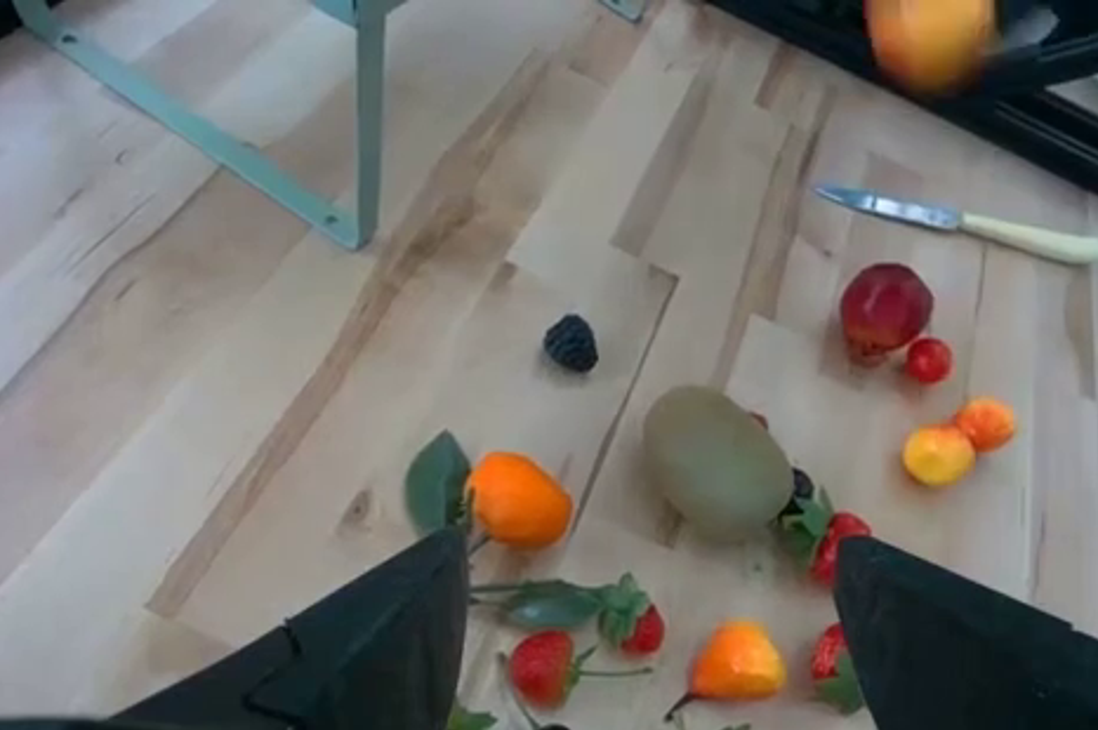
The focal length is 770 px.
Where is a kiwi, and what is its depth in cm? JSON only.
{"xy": [717, 462], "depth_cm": 31.8}
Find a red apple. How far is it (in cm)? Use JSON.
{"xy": [887, 297], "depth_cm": 40.2}
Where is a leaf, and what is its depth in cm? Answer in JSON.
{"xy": [441, 462], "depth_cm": 32.2}
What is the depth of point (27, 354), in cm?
30.2
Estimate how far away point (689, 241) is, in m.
0.43
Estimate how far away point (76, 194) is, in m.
0.34
